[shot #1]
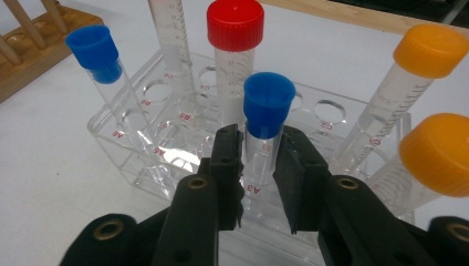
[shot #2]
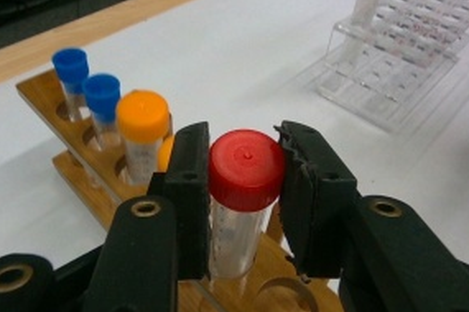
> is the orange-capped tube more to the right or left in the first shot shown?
right
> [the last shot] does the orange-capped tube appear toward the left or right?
left
